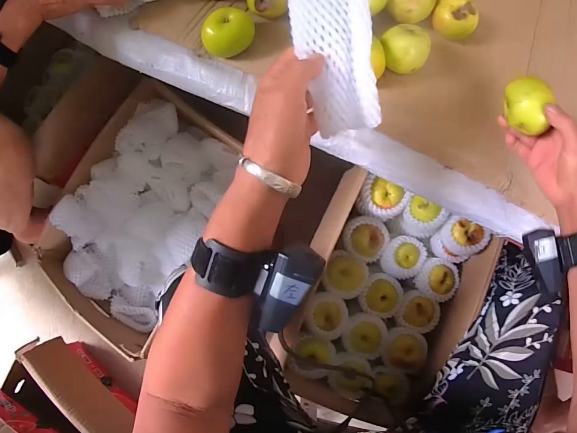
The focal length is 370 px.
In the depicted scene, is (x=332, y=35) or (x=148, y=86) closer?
(x=332, y=35)

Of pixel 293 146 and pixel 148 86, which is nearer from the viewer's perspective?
pixel 293 146

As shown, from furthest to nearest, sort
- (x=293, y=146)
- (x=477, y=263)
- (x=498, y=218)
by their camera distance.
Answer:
1. (x=477, y=263)
2. (x=498, y=218)
3. (x=293, y=146)

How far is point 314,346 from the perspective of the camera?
1.933 ft

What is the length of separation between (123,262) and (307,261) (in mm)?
489

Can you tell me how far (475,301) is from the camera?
1.760ft

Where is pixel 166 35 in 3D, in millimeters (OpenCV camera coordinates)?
(-170, -220, 416)

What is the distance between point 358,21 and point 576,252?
11.67 inches

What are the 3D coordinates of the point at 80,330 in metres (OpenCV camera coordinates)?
(-0.526, 0.274, 0.770)

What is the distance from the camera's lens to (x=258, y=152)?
244mm

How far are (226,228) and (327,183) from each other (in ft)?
1.47

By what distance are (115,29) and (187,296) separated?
374mm

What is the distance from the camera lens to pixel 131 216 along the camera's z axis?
0.59m

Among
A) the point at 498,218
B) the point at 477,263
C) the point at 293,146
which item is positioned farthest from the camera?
the point at 477,263

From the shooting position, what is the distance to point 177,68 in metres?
0.42

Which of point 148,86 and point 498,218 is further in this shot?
point 148,86

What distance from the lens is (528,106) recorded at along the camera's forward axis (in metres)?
0.29

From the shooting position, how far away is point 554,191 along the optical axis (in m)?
0.30

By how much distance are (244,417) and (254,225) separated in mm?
211

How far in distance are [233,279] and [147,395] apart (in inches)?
5.36

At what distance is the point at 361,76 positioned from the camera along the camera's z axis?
263 millimetres

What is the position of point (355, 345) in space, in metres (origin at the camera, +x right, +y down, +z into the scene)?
(0.106, 0.223, 0.603)

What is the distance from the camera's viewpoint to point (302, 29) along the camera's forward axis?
0.831ft
